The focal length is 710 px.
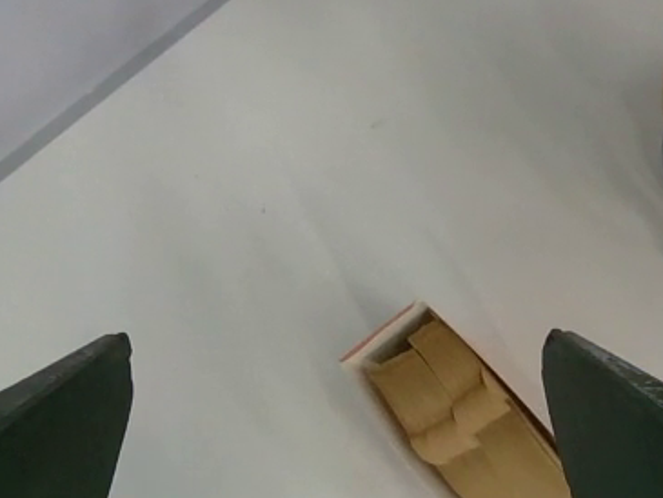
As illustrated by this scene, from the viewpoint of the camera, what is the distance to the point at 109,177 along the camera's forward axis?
1.985 feet

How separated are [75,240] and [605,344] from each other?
0.428m

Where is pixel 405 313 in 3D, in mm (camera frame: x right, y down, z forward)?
(36, 32, 346)

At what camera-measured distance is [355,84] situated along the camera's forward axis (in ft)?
1.764

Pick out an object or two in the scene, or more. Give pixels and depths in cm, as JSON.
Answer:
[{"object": "white table", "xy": [302, 135], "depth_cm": 54.5}]

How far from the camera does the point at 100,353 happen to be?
5.20 inches

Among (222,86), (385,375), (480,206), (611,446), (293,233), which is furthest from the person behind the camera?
(222,86)

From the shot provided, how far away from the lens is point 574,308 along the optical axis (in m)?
0.442

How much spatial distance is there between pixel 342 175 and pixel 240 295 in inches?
4.61

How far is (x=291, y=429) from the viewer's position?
1.622 ft

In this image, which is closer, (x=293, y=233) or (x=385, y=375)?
(x=385, y=375)

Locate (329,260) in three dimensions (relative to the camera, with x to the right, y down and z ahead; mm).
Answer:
(-1, 9, 513)

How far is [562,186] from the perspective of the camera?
0.463 metres

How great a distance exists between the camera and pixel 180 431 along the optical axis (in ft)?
1.730

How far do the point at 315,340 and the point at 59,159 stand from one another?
0.300 meters

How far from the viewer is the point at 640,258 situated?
0.435 m

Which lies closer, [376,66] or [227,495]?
[227,495]

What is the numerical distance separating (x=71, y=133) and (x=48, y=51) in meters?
0.073
